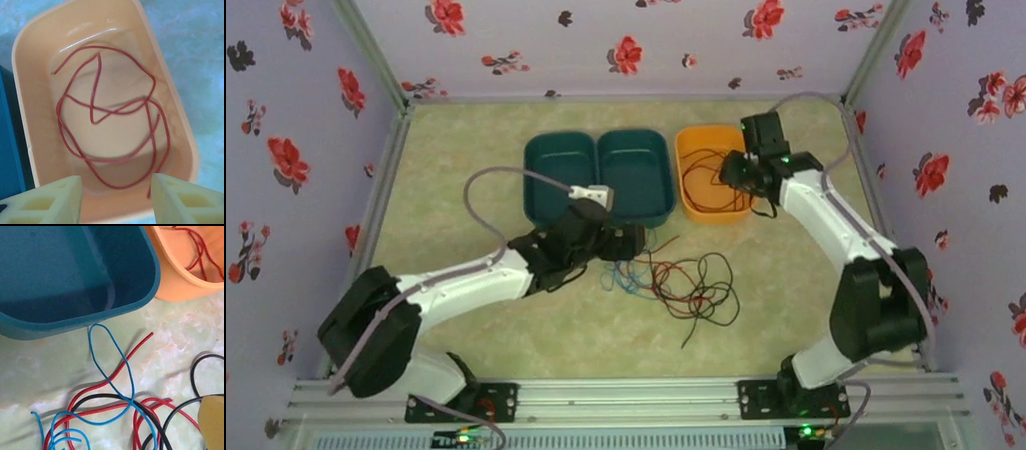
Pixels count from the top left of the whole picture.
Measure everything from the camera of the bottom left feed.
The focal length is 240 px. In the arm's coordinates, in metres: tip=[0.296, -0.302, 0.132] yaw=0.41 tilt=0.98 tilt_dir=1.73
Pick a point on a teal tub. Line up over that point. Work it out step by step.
Teal tub: pixel (67, 323)
Where the gripper would land: (33, 408)
Error right in the image ≈ 0.006 m
Error up in the image ≈ 0.051 m
Image right, in the arm's axes = (cos(yaw), sin(yaw)) = (cos(0.41), sin(0.41)) = (0.917, 0.399)
Image up, in the arm's axes = (-sin(yaw), cos(yaw)) = (-0.399, 0.917)
Move = error right * image right + error up * image up = 0.006 * (0.917, 0.399) + 0.051 * (-0.399, 0.917) = (-0.015, 0.049) m
Goal = tip + move = (0.296, -0.302) + (-0.015, 0.049) = (0.281, -0.253) m
Distance to move = sqrt((-0.015)^2 + 0.049^2) = 0.051 m
Already lined up (within 0.02 m)? 0.051 >= 0.02, so no
